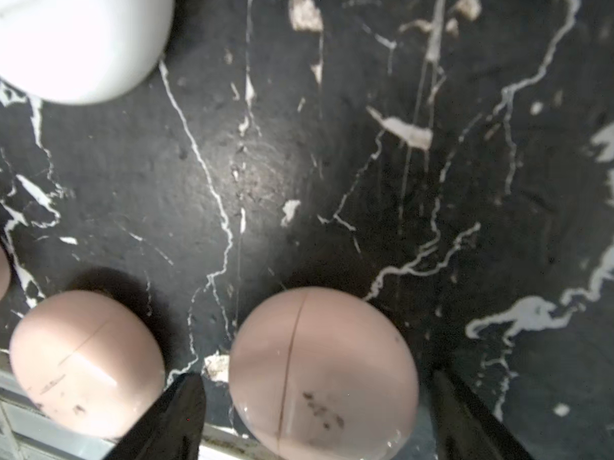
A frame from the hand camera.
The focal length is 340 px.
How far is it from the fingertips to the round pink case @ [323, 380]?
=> Around 2.0 centimeters.
